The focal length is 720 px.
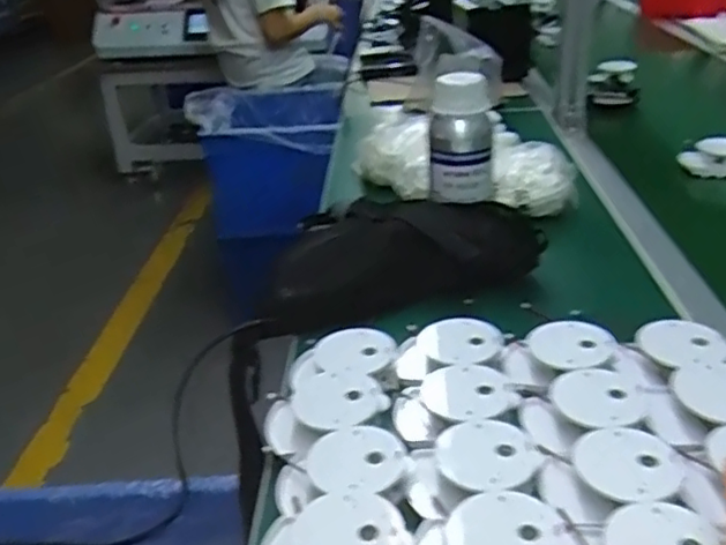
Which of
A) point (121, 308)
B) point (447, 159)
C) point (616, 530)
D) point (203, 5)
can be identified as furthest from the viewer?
point (203, 5)

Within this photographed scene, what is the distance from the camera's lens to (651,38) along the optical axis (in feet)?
6.803

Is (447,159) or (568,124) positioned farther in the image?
(568,124)

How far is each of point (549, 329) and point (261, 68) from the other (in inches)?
78.87

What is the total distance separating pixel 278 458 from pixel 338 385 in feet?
0.227

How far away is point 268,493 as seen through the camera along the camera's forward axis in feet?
1.556

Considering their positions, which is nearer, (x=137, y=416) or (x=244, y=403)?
(x=244, y=403)

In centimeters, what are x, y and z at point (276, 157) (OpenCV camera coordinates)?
(-22.6, -30.0, 188.5)

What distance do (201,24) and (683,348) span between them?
255.7 cm

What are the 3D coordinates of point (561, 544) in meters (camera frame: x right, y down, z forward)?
(0.107, 0.147, 0.389)

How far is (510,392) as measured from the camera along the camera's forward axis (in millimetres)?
512

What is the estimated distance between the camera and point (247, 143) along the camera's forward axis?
1.888 metres

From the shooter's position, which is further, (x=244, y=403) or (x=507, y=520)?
(x=244, y=403)

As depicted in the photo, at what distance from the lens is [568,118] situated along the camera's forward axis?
1.126 metres

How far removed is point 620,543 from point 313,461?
192 mm

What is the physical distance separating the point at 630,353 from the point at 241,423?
34.8 cm

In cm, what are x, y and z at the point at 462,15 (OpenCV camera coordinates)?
(19.1, -49.4, 138.8)

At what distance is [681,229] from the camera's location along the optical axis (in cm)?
93.2

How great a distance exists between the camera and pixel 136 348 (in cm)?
187.0

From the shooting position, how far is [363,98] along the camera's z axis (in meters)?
1.411

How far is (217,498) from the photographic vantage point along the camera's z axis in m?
0.712

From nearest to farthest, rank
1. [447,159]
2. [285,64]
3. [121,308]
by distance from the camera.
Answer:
[447,159]
[121,308]
[285,64]
